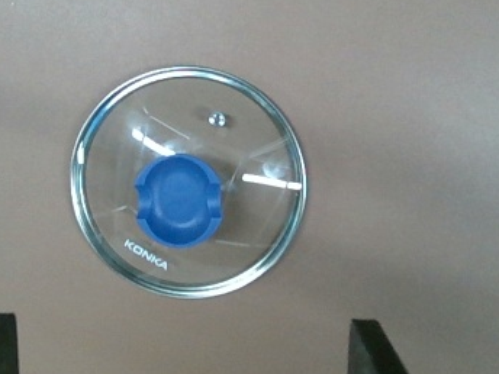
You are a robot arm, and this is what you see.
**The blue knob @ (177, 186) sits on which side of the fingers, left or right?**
Left.

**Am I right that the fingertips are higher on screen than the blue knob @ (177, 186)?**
No.

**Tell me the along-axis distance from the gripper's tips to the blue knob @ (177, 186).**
7.8in.

